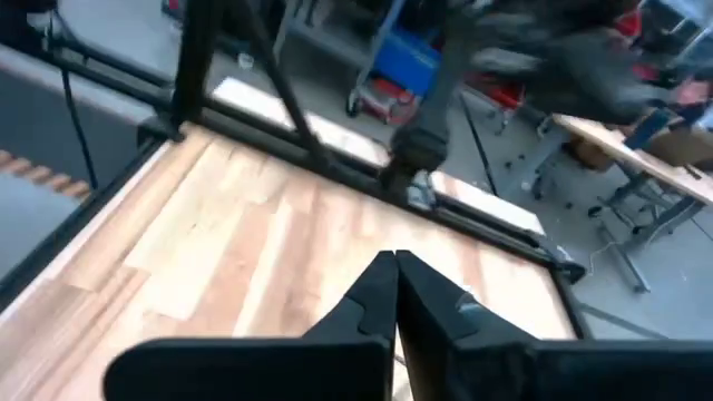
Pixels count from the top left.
From the lens, the spot at 25,136 is about 1.06 metres away.
Of the spot at 242,350 and the spot at 379,121, the one with the larger depth is the spot at 379,121.
Seen from the camera, the spot at 587,197 lies at a depth of 3.42 metres.
Of the spot at 622,329 and the spot at 484,277, the lower depth value goes to the spot at 484,277.
The spot at 482,155 lies at a distance from the spot at 484,277 of about 2.57 metres.
Looking through the camera, the spot at 482,155 is about 3.00 metres away.
Between the spot at 25,136 and the spot at 622,329, the distance is 2.94 metres.
The spot at 242,350 lies at a distance from the spot at 379,121 of about 2.63 metres.
